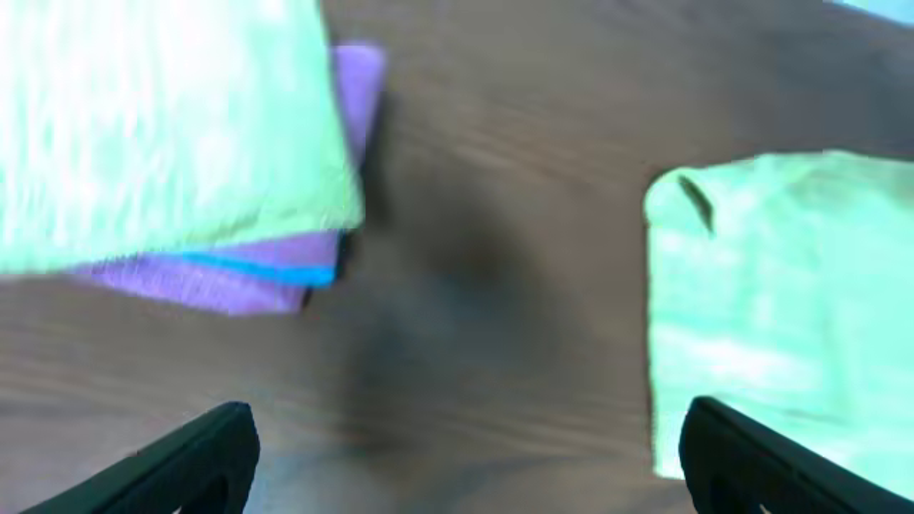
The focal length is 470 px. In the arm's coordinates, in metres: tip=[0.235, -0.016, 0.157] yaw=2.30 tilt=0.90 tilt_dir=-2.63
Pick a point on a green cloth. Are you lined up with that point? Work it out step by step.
Green cloth: pixel (781, 229)
Spot straight below the gripper: (375, 446)
Gap right in the picture ≈ 0.312 m
Gap up in the picture ≈ 0.166 m
Picture right, in the arm's axes = (cos(yaw), sin(yaw)) = (cos(2.30), sin(2.30)) = (-0.666, 0.746)
Picture up, in the arm's axes = (-sin(yaw), cos(yaw)) = (-0.746, -0.666)
Move = gap right * picture right + gap up * picture up = 0.312 * (-0.666, 0.746) + 0.166 * (-0.746, -0.666) = (-0.332, 0.122) m
New position = tip + move = (0.235, -0.016) + (-0.332, 0.122) = (-0.097, 0.106) m
Length of the move = sqrt((-0.332)^2 + 0.122^2) = 0.354 m
Lined up (within 0.02 m)? 0.354 >= 0.02, so no
